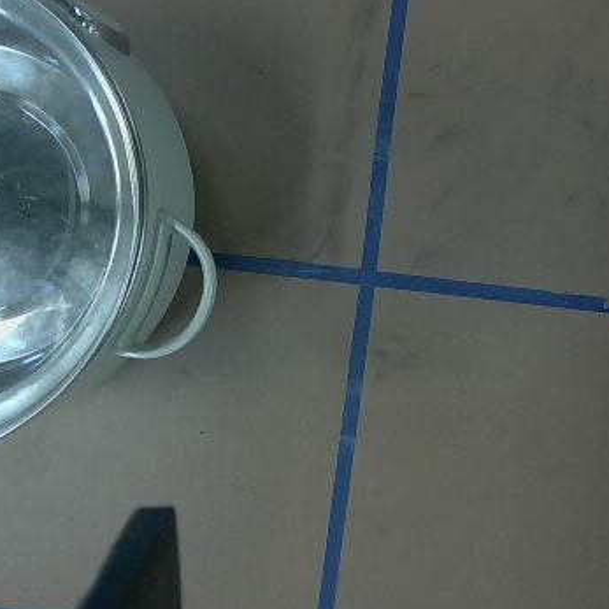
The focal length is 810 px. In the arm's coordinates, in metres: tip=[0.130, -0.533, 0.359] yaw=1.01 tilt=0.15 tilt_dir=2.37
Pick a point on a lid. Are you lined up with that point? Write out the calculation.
Lid: at (6, 237)
Going straight down, the gripper lands at: (363, 342)
Offset right in the image ≈ -0.200 m
Offset up in the image ≈ 0.068 m
Image right, in the arm's axes = (cos(yaw), sin(yaw)) = (cos(1.01), sin(1.01)) = (0.532, 0.847)
Image up, in the arm's axes = (-sin(yaw), cos(yaw)) = (-0.847, 0.532)
Move = offset right · image right + offset up · image up = -0.200 · (0.532, 0.847) + 0.068 · (-0.847, 0.532) = (-0.164, -0.133) m
New position = tip + move = (0.130, -0.533) + (-0.164, -0.133) = (-0.034, -0.666) m
Distance to move = √((-0.164)² + (-0.133)²) = 0.211 m
Lined up (within 0.02 m)? 0.211 ≥ 0.02, so no
